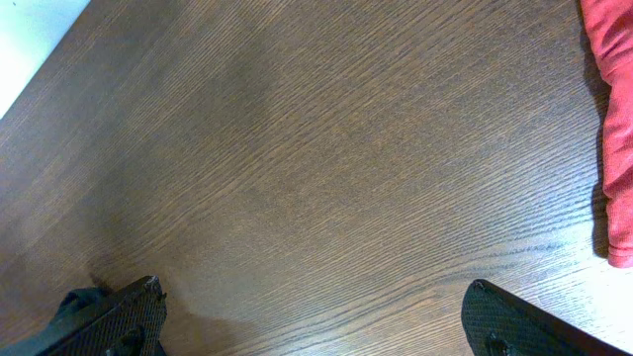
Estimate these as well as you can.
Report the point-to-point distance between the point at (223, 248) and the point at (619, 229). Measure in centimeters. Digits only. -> 32.2
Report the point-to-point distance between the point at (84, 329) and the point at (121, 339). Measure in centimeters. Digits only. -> 1.4
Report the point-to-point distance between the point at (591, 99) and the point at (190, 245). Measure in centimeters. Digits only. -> 36.7
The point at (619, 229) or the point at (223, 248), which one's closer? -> point at (619, 229)
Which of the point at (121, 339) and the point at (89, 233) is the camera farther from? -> point at (89, 233)
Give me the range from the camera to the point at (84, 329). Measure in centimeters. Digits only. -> 6.3
